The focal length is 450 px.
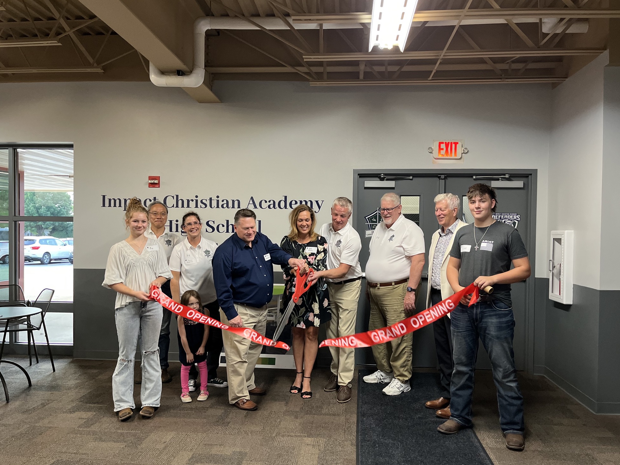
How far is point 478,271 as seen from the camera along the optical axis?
312 centimetres

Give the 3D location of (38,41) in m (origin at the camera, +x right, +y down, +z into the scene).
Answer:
(-2.63, -1.84, 4.34)

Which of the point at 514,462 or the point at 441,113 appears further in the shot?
the point at 441,113

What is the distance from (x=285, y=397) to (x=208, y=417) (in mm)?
741

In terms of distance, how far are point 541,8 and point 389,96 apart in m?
1.80

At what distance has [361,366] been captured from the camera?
496 centimetres

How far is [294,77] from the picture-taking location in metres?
5.06

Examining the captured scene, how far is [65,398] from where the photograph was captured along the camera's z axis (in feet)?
12.8

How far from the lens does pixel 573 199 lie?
4.26m

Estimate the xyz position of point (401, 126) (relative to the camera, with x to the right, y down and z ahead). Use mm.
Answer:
(1016, -1182, 4975)

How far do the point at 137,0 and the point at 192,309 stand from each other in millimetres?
2356

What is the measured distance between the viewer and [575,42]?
14.3 feet

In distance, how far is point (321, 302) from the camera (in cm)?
399

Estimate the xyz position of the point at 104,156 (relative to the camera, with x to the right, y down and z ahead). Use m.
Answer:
(-2.39, -0.88, 5.20)

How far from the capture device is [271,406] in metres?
3.77

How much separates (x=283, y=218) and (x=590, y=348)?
3198mm

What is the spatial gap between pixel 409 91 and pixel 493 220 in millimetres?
2319

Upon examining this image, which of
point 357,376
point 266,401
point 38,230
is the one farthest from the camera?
point 38,230

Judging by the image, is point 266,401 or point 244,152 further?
point 244,152

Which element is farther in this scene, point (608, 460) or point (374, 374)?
point (374, 374)

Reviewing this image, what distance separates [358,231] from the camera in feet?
16.5

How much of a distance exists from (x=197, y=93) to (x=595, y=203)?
3960 mm

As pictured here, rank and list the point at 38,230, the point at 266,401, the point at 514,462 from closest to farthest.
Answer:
the point at 514,462, the point at 266,401, the point at 38,230
